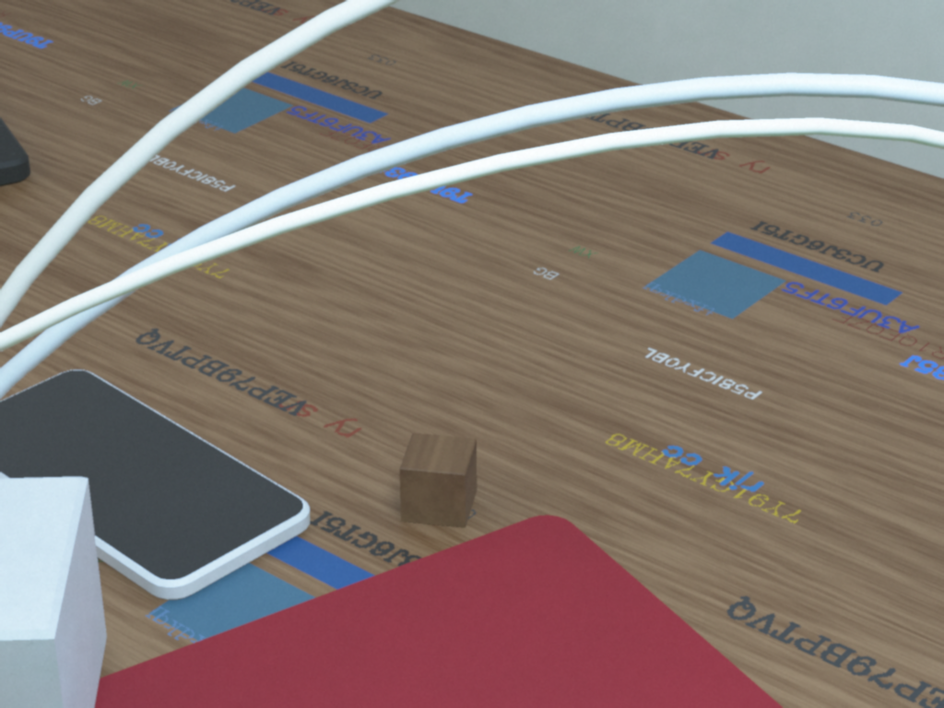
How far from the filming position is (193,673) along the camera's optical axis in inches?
27.59

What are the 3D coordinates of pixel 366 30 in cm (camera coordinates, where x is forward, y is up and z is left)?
(116.2, 17.4, 5.7)

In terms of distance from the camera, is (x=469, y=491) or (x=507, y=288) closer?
(x=469, y=491)

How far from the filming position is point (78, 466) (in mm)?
790

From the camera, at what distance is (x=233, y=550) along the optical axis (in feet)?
2.45

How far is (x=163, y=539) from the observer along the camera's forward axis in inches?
29.57

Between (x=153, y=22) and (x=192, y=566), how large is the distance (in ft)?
1.67

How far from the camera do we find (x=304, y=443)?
81.7 centimetres

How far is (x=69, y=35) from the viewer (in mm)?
1159

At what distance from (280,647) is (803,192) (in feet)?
1.29

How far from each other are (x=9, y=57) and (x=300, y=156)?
0.20 m

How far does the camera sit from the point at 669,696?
0.69m

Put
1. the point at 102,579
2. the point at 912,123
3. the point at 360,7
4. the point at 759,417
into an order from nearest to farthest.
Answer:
the point at 360,7, the point at 102,579, the point at 759,417, the point at 912,123

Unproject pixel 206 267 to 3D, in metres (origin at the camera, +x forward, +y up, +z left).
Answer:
(0.936, 0.037, 0.115)

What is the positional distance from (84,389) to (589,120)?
33.3 centimetres

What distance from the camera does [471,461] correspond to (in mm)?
770

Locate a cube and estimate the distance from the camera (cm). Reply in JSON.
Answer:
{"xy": [438, 480], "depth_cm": 76.1}

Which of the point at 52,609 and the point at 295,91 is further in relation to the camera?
the point at 295,91
